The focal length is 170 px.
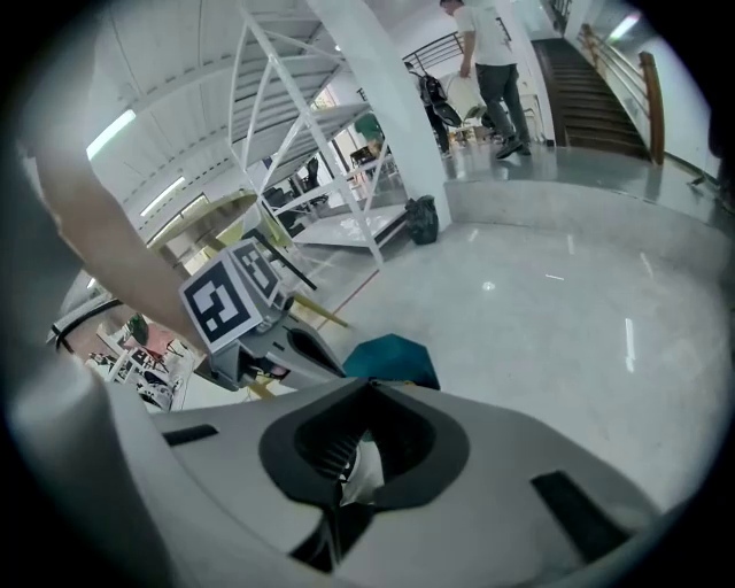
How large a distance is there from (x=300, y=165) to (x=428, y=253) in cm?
202.5

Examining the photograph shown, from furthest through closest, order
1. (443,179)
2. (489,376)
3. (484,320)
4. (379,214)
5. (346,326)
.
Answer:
(379,214), (443,179), (346,326), (484,320), (489,376)

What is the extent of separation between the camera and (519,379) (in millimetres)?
398

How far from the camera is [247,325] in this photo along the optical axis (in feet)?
0.378

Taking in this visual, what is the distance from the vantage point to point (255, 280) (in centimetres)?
13.6

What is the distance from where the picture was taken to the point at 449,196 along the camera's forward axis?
3.671ft

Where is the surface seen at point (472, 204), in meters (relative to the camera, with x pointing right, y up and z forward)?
(0.727, 0.584, 1.035)

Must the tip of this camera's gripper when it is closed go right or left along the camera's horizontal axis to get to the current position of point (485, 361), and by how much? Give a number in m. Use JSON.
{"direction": "right", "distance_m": 0.402}

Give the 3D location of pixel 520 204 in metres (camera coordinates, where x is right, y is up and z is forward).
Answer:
(0.926, 0.509, 0.789)

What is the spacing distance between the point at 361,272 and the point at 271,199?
8.186 feet

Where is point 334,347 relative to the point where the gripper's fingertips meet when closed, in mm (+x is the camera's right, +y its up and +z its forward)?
(-163, -245, 738)

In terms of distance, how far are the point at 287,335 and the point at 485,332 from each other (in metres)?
0.664

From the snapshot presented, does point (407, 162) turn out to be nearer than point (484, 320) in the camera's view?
No

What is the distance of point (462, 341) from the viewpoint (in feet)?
1.925

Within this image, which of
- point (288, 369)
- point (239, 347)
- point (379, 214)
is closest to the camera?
point (239, 347)

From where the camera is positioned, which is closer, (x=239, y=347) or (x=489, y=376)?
(x=239, y=347)

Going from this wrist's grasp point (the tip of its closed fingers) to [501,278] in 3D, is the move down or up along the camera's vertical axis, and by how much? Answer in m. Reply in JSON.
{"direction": "up", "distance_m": 0.101}

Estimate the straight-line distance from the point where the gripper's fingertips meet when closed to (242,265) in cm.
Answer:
12.3

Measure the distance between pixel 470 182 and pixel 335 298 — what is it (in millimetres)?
1200

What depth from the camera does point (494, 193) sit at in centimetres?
86.9

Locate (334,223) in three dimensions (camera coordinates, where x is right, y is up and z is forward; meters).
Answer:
(-0.411, 0.801, 2.030)

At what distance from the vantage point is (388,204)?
5.226 ft

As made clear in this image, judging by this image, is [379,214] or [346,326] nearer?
[346,326]

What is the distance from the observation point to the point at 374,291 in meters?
1.033

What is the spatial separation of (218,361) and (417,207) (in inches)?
47.32

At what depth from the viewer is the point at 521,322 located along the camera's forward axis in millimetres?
517

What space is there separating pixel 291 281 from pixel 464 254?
161.6cm
